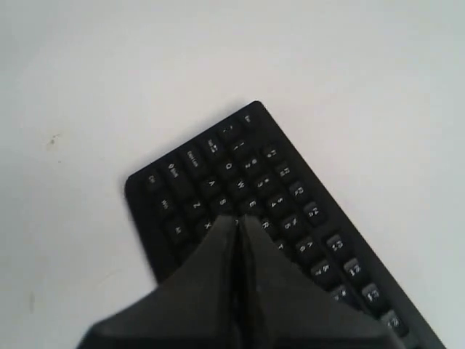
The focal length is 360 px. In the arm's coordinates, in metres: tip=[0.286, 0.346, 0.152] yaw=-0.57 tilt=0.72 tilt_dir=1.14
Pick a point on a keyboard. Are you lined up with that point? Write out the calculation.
Keyboard: pixel (241, 167)
Going straight down, the gripper lands at: (254, 279)
Gap right in the image ≈ -0.009 m
Gap up in the image ≈ 0.087 m
Image right, in the arm's axes = (cos(yaw), sin(yaw)) = (cos(-0.57), sin(-0.57)) = (0.842, -0.540)
Image up, in the arm's axes = (-sin(yaw), cos(yaw)) = (0.540, 0.842)
Move = gap right × image right + gap up × image up = -0.009 × (0.842, -0.540) + 0.087 × (0.540, 0.842) = (0.039, 0.078) m
Target = tip + move = (0.286, 0.346) + (0.039, 0.078) = (0.325, 0.424) m
Distance to move = √(0.039² + 0.078²) = 0.087 m
Lined up (within 0.02 m)? 0.087 ≥ 0.02, so no
